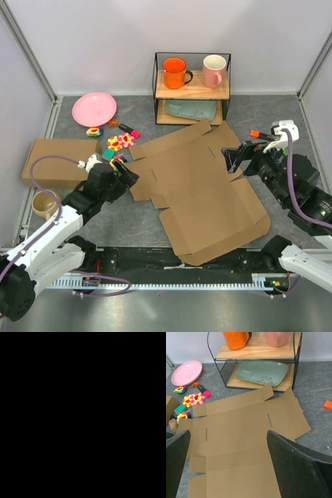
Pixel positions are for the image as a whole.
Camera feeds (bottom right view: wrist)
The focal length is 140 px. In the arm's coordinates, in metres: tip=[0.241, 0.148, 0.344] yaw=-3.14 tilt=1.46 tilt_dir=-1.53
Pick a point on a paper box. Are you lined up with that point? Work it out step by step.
Paper box: at (237, 417)
Going straight down, the gripper lands at: (262, 479)
Offset right in the picture ≈ -0.070 m
Offset up in the picture ≈ 0.228 m
Picture right, in the arm's axes = (cos(yaw), sin(yaw)) = (cos(-3.14), sin(-3.14)) = (-1.000, -0.002)
Picture up, in the arm's axes = (-sin(yaw), cos(yaw)) = (0.002, -1.000)
Move = offset right × picture right + offset up × picture up = -0.070 × (-1.000, -0.002) + 0.228 × (0.002, -1.000) = (0.070, -0.228) m
Goal = tip + move = (0.241, 0.148) + (0.070, -0.228) = (0.311, -0.080) m
Length of the move = √(0.070² + (-0.228)²) = 0.239 m
Lined up (within 0.02 m)? 0.239 ≥ 0.02, so no
